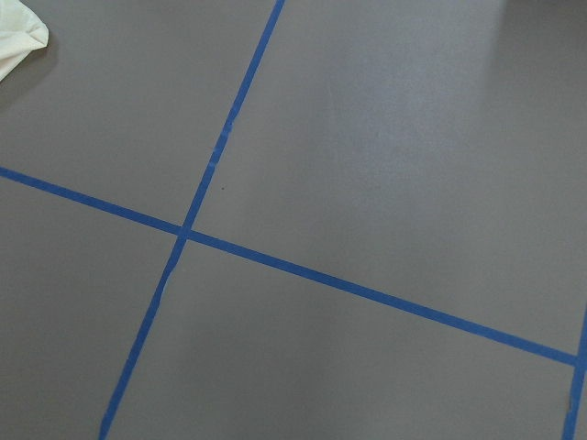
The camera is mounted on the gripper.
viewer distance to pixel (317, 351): 40.3 centimeters
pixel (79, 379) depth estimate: 40.5 centimeters
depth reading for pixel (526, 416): 38.2 centimeters
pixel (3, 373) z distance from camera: 40.9 centimeters
